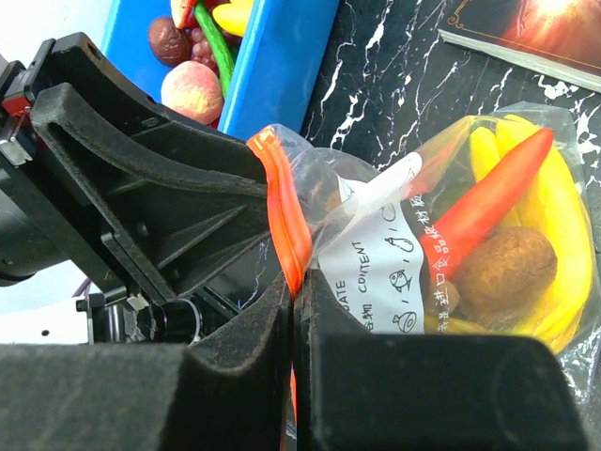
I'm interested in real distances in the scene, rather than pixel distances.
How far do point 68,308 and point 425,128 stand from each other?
1.303 feet

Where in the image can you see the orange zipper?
(283, 208)

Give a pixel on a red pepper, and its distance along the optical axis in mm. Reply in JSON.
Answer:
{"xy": [485, 201], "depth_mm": 213}

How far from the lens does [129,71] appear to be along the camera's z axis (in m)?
0.558

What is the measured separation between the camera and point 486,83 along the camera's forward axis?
0.344 metres

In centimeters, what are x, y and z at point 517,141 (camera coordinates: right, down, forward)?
(13.6, -5.3, 24.8)

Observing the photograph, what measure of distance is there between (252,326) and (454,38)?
1.173ft

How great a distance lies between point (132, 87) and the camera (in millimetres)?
194

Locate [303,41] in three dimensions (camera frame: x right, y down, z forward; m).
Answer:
(0.004, -0.190, 0.422)

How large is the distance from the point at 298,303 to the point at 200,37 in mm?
508

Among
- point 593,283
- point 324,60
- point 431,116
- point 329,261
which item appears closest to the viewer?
point 329,261

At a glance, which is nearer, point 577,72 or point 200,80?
point 577,72

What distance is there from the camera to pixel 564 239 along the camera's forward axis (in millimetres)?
224

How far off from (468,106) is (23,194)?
33.4 cm

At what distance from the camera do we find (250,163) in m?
0.216

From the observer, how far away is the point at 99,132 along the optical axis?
14.3 cm

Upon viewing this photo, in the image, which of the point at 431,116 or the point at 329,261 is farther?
the point at 431,116

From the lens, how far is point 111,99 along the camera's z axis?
0.598 feet

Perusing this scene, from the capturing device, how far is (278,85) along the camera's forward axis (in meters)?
0.411
